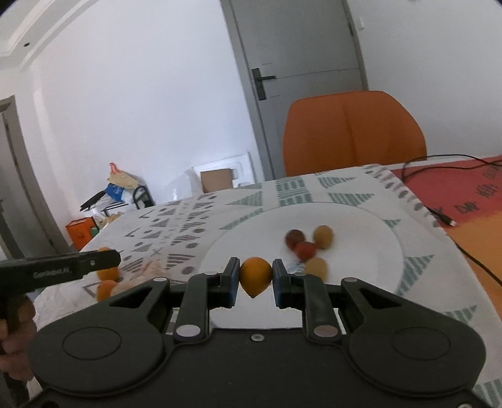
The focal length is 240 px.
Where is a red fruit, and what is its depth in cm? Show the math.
Location: (306, 251)
Opposite edges: (296, 255), (315, 246)
Apparent size = √((315 − 296)² + (255 − 246)²) = 21 px
Actual size ≈ 2.2 cm
Distance from the camera = focal length × actual size / apparent size = 240 × 2.2 / 21 = 25.1 cm
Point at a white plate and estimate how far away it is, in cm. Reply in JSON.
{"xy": [366, 251], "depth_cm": 22.1}
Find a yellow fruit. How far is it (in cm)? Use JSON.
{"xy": [255, 275], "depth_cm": 11.7}
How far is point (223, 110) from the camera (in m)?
1.544
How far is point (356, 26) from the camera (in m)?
1.149
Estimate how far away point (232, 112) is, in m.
1.548
